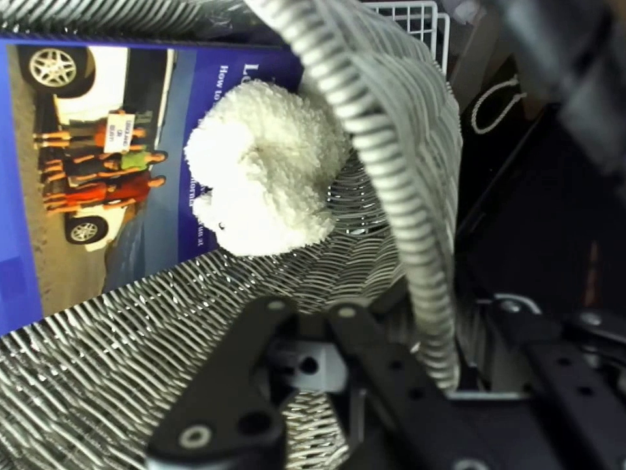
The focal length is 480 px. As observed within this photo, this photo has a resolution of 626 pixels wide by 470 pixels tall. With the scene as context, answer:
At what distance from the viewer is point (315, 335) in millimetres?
114

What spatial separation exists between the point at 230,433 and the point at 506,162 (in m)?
1.319

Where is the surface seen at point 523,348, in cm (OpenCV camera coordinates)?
(4.5, 2.4, 9.8)

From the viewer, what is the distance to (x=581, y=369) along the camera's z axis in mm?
91

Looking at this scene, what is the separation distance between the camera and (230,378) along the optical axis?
0.324ft

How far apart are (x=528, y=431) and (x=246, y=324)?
0.212 feet

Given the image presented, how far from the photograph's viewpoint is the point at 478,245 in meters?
1.215

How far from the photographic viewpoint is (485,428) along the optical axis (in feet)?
0.244

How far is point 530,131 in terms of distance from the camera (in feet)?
4.147

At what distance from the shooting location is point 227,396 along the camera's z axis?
0.094 meters

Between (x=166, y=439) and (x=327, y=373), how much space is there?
1.66 inches

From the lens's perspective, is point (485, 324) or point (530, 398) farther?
point (485, 324)

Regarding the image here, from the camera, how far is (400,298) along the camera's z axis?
134mm

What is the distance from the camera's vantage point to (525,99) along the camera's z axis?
1306 mm

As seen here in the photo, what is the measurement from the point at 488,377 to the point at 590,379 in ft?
0.128

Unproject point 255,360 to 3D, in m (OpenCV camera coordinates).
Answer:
(-0.012, 0.027, 0.104)

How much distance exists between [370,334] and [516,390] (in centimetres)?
3.5

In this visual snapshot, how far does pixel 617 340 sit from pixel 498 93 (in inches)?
52.26

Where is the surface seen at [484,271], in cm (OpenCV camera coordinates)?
(43.5, 9.2, 118.2)
